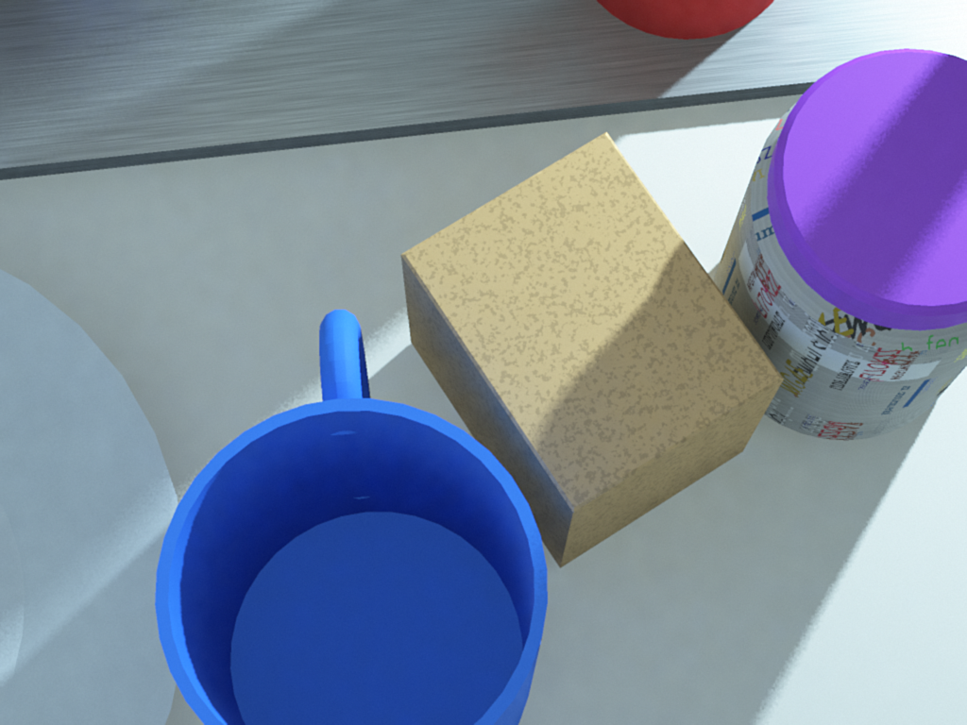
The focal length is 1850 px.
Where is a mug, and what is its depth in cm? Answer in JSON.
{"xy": [352, 567], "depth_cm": 53.2}
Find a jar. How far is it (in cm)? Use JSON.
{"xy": [858, 245], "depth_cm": 44.4}
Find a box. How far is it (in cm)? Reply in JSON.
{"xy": [585, 346], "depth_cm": 47.5}
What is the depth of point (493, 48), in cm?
57.5
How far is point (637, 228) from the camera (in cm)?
48.4
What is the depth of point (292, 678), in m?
0.523
